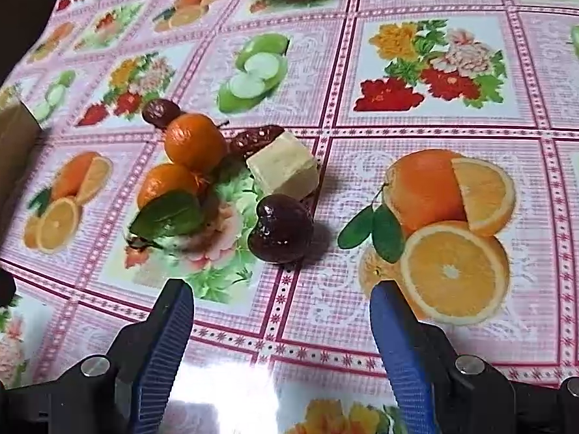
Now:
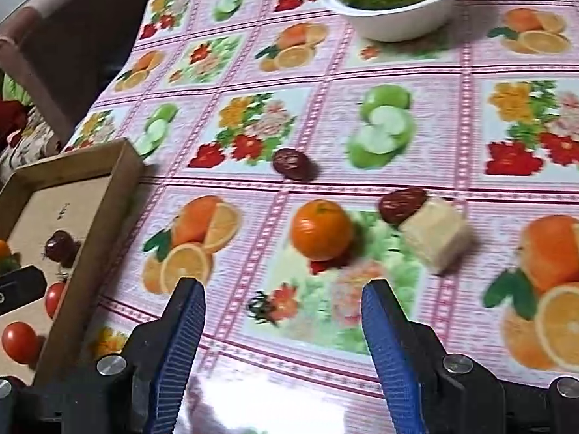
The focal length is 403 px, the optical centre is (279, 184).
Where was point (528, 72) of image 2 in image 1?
[417, 13]
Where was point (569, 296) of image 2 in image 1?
[445, 236]
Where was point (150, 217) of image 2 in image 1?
[37, 177]
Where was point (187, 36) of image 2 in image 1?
[96, 7]
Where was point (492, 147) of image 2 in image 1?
[365, 85]
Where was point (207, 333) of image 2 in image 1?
[71, 283]
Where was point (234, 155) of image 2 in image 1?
[116, 111]
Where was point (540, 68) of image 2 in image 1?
[432, 9]
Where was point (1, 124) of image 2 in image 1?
out of view
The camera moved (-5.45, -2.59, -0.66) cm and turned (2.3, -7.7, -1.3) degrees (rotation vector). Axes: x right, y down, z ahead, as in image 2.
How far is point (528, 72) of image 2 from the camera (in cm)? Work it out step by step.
In image 1: (417, 13)
Lens distortion: too large to triangulate
Estimated depth ≈ 26.4 cm
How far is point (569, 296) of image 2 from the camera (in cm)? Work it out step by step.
In image 1: (445, 236)
Lens distortion: too large to triangulate
Estimated depth ≈ 16.1 cm
